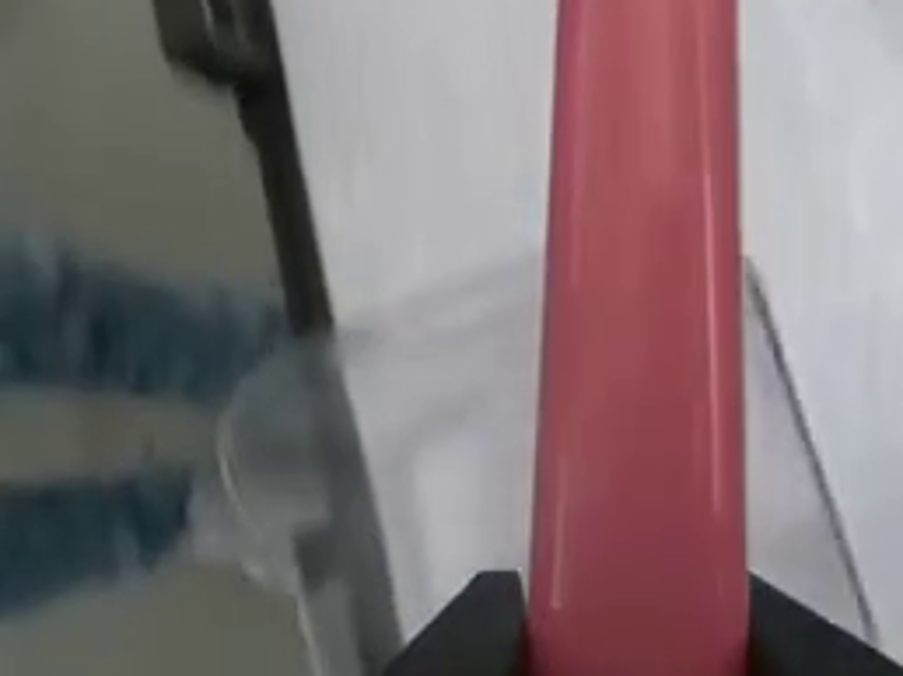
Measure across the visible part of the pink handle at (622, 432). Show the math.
Physical span: about 1.5 cm
Edges: (540, 432), (740, 432)
Span in pixels = 740 - 540 = 200 px
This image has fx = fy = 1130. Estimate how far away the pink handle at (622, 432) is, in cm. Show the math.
Depth = focal length * physical span / span in pixels = 1130 * 1.5 / 200 = 8.5 cm
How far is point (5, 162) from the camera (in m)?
1.67
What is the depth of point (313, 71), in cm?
47.5
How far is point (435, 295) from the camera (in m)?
0.45
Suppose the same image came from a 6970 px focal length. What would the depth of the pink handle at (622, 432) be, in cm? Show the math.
Depth = focal length * physical span / span in pixels = 6970 * 1.5 / 200 = 52.3 cm
